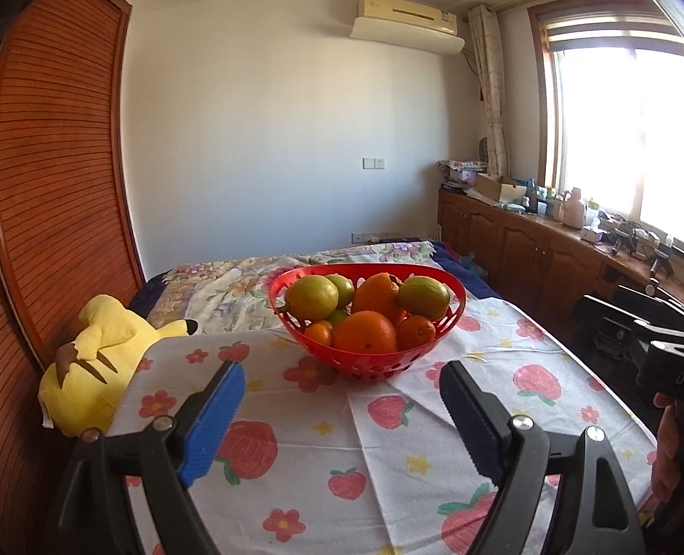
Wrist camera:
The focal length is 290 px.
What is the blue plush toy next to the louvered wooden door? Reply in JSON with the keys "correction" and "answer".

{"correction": "The plush toy is yellow, not blue.", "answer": "It looks like a Pikachu plush with brown stripes on its back."}

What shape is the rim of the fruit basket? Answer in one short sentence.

The rim of the basket is round.

distance from camera to the point at (492, 490)? Round it.

0.2m

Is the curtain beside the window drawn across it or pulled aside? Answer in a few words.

Pulled aside

What is the distance between the camera and the point at (423, 216)? Round it.

2.3m

Estimate the camera's range to the point at (547, 169). Round it.

1.5m

